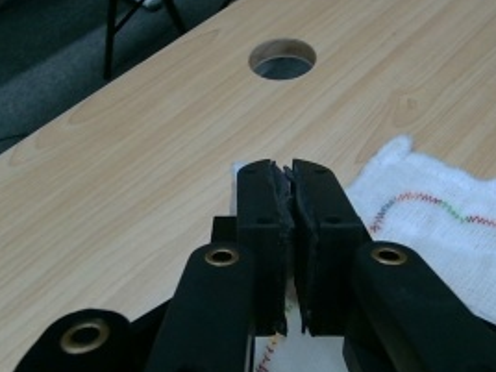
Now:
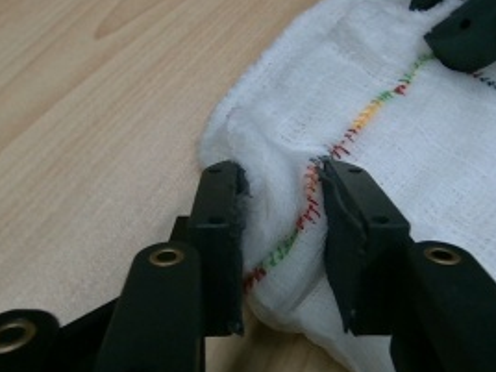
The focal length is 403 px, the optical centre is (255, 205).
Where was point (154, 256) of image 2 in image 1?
on the gripper
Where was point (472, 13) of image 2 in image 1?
moved
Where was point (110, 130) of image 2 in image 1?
hidden
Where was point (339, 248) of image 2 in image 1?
on the gripper
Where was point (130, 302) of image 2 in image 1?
on the gripper
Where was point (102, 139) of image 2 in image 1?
hidden
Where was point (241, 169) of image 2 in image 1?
on the gripper
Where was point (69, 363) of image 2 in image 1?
on the gripper
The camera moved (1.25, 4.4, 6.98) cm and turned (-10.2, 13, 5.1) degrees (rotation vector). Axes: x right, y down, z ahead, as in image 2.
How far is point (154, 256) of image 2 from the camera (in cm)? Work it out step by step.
Same point in image 1: it moves with the camera, so can't triangulate
Estimated depth ~ 7.1 cm
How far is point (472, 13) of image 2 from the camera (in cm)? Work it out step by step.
Same point in image 1: it moved, so can't triangulate
Estimated depth ~ 11.9 cm
